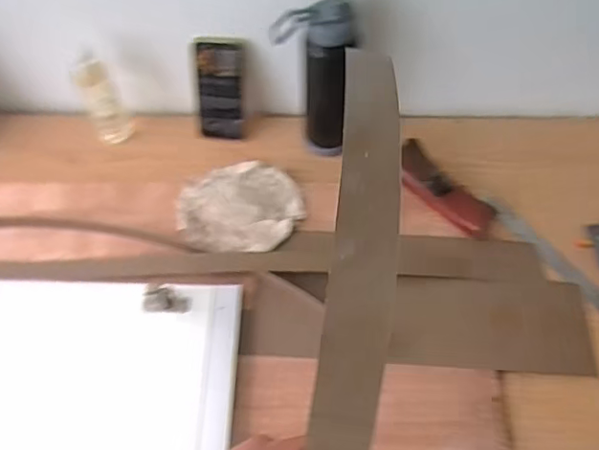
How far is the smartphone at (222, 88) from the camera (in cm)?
89.7
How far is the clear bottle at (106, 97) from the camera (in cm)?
89.5
